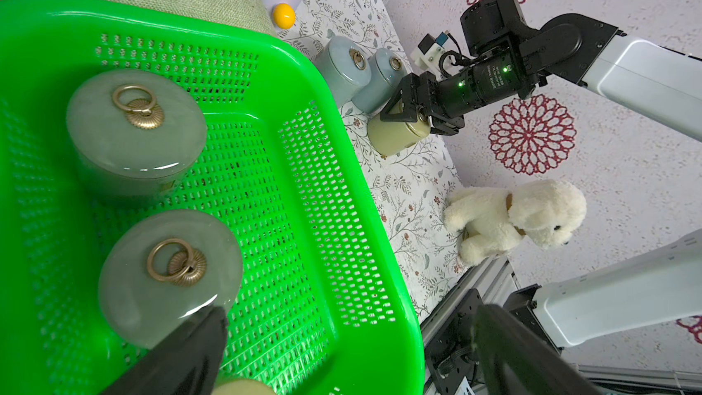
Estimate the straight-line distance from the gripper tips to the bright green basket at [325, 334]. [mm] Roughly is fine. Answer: 257
